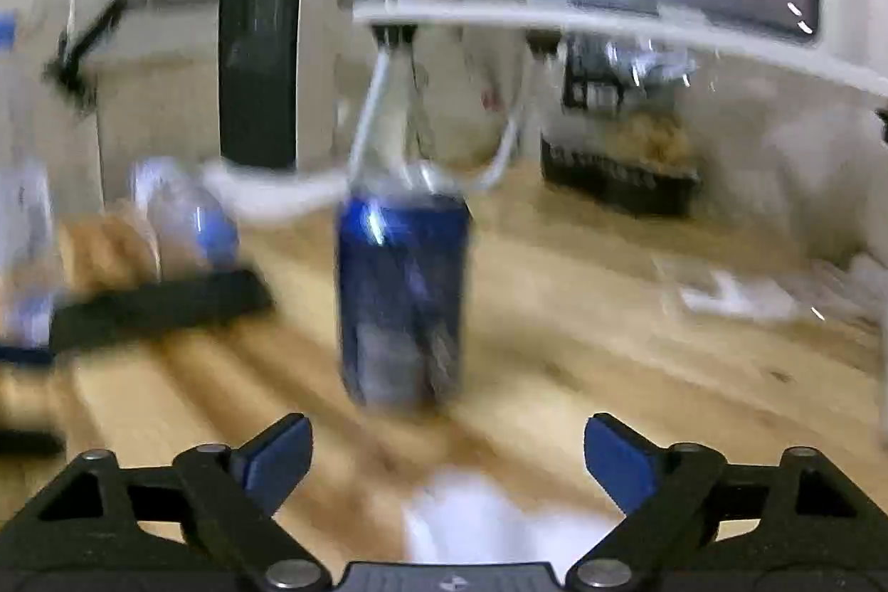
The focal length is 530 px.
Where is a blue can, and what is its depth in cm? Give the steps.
Pixel: (400, 259)
Edges: (396, 406), (405, 190)
Span in pixels = sqrt((405 - 396)**2 + (406 - 190)**2) = 216 px
Real span ~ 9.1 cm
Distance from the camera = focal length * real span / span in pixels = 530 * 9.1 / 216 = 22.3 cm
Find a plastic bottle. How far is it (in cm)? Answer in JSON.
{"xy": [191, 230], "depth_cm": 33.4}
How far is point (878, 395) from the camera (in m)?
0.250
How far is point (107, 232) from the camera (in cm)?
33.8
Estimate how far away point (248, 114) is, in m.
0.515
